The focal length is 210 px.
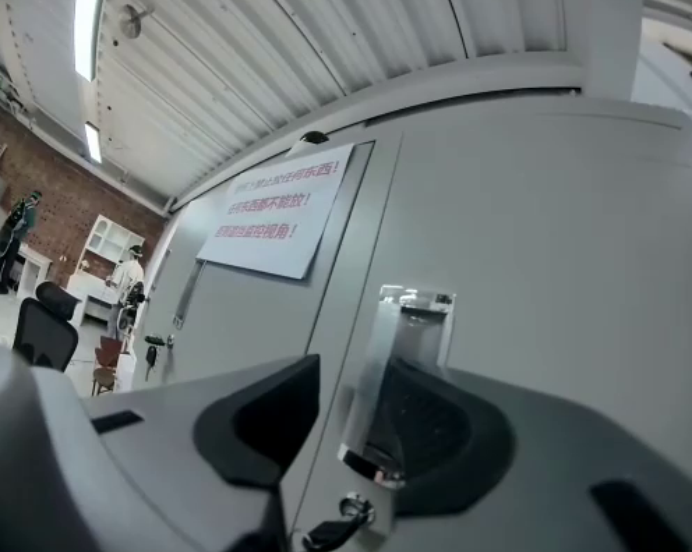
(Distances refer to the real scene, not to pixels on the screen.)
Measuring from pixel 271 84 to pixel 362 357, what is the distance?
1.658m

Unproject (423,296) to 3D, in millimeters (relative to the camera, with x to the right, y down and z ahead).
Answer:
(43, 12, 113)

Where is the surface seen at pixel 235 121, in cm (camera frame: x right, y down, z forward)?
(-94.8, -125.4, 139.2)

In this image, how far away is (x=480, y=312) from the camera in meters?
0.090

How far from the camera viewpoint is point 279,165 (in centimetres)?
25.2

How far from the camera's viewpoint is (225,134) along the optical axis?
5.111ft

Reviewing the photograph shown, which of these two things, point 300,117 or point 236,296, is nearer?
point 236,296

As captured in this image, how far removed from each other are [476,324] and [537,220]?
0.066 meters

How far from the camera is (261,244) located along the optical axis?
200mm

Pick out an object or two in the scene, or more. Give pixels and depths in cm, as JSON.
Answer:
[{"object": "handle", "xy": [405, 347], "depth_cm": 11.3}]

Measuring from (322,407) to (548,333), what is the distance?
0.125m

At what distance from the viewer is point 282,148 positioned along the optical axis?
4.451ft

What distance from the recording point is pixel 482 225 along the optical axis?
0.103 metres

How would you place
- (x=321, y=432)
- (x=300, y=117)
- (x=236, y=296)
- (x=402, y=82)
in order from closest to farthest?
(x=321, y=432), (x=236, y=296), (x=402, y=82), (x=300, y=117)

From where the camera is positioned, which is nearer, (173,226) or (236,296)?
(236,296)

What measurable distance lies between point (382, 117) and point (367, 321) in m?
1.225

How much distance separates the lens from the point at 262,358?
154mm

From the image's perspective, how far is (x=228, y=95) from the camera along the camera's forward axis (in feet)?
3.733
